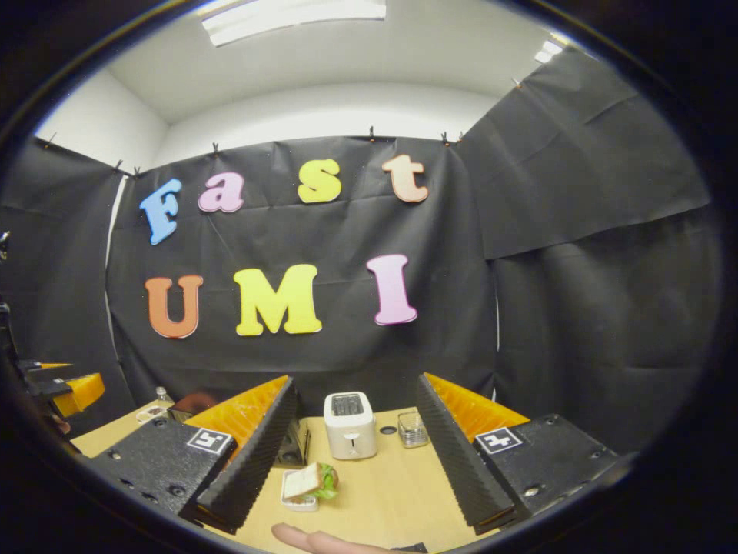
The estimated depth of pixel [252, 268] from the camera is 36.1 inches.
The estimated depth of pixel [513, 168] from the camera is 30.4 inches.
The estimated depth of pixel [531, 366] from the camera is 30.3 inches.
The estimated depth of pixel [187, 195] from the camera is 34.5 inches.
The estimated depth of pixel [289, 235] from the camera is 37.6 inches.
